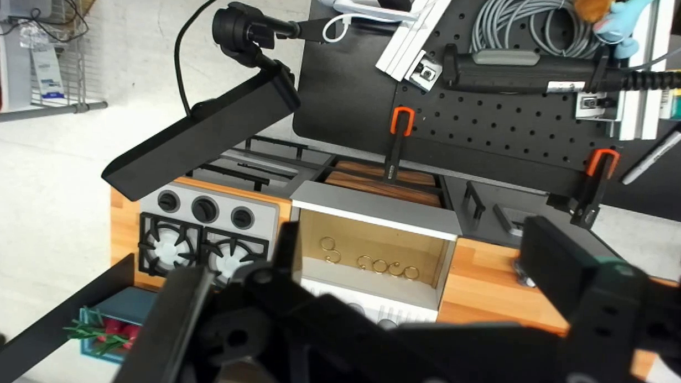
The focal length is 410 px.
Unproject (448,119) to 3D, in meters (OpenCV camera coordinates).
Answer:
(0.158, -0.106, 0.591)

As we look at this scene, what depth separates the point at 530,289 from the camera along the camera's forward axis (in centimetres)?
77.4

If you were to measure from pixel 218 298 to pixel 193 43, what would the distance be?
4.511 ft

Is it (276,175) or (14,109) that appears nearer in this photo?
(276,175)

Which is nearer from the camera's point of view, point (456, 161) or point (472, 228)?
point (456, 161)

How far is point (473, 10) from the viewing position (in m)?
0.531

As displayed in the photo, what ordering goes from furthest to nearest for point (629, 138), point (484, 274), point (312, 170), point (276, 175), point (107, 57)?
point (107, 57)
point (312, 170)
point (276, 175)
point (484, 274)
point (629, 138)

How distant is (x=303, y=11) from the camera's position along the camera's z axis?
121.8 centimetres

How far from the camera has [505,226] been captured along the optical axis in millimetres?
879

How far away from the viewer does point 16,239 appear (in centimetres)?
171.4

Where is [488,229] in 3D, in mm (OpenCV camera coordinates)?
(311, 80, 849)

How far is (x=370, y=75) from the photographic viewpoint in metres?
0.594

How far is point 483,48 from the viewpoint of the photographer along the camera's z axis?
52.9 cm

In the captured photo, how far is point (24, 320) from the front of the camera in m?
1.835

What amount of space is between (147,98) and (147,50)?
0.160 m

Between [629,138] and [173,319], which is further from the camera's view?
[629,138]

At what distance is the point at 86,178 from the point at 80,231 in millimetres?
241

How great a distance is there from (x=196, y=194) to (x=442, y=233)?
51.6cm

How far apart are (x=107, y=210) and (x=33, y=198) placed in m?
0.326

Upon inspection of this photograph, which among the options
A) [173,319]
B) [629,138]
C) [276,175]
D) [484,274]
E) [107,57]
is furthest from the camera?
[107,57]

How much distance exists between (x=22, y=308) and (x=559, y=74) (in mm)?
2229

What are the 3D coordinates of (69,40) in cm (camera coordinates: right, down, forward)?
(-85.3, -47.9, 129.2)

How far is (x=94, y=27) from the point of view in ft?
4.480
